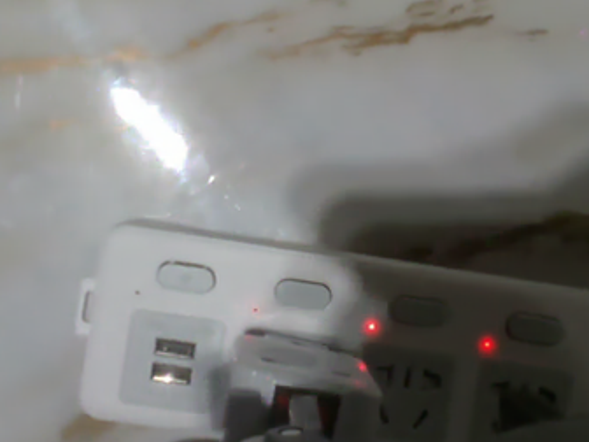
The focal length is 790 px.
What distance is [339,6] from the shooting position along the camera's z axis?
30.6cm

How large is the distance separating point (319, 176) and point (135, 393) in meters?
0.107

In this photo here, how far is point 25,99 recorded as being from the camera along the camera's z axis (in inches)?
11.73

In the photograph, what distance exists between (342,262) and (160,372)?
7.5cm

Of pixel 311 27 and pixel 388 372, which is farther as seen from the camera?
pixel 311 27

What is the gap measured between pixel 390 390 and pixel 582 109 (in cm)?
13.5

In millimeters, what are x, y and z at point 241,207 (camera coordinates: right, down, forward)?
(-21, -5, 307)

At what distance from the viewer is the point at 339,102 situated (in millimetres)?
308

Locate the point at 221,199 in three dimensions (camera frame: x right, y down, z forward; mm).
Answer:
(-28, -8, 306)

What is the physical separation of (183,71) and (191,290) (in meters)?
0.086

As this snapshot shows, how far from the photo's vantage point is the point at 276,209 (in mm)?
308

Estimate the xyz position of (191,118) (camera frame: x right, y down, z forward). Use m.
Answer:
(-0.039, -0.039, 0.304)

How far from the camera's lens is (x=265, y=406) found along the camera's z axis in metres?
0.221

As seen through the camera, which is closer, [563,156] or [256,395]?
[256,395]

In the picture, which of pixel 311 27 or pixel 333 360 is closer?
pixel 333 360

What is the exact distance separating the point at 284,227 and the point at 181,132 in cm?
5.4

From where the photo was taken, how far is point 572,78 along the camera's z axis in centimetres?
31.6

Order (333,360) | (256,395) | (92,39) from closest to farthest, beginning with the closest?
1. (256,395)
2. (333,360)
3. (92,39)

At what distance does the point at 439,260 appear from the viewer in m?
0.315

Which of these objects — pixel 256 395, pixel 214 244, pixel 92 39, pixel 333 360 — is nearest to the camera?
pixel 256 395

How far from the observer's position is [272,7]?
304mm

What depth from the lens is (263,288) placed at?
27.8cm

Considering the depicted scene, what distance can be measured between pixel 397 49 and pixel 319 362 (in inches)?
5.22
